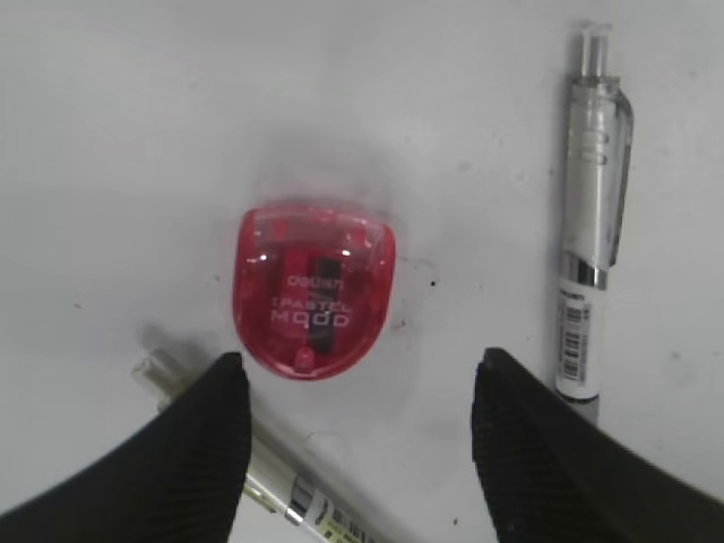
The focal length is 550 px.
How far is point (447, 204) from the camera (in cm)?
14.0
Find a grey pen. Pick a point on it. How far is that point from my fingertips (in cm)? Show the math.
Where the fingertips would meet: at (358, 366), depth ≈ 12.1 cm
Grey pen: at (600, 110), depth ≈ 12.6 cm
Forward = object depth − fingertip depth = 12.6 − 12.1 = 0.5 cm
Right of the fingertips ≈ 5.5 cm
Down from the fingertips ≈ -5.7 cm
Distance = √(forward² + right² + down²) = √(0.5² + 5.5² + (-5.7)²) = 7.9 cm
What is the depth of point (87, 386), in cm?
14.7
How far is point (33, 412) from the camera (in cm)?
14.9
